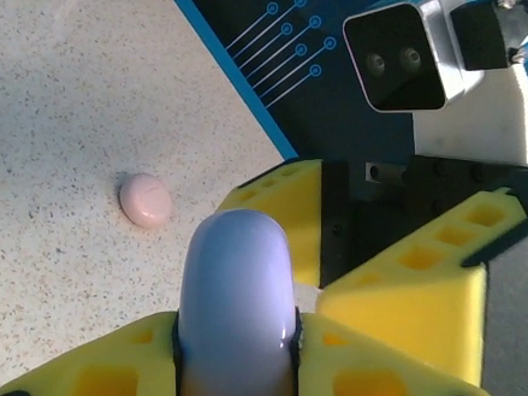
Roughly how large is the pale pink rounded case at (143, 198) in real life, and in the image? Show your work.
Actual span: about 4.9 cm
Edge pixels: (125, 180), (166, 221)
Span in the image = sqrt((166 - 125)^2 + (221 - 180)^2) = 58 px
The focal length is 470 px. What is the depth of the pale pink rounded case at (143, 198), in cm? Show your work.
Depth = focal length * actual span / span in the image = 470 * 4.9 / 58 = 39.7 cm
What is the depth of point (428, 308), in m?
0.10
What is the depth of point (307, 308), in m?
0.51
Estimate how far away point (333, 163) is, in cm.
20.8
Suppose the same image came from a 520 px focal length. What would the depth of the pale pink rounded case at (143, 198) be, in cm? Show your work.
Depth = focal length * actual span / span in the image = 520 * 4.9 / 58 = 43.9 cm
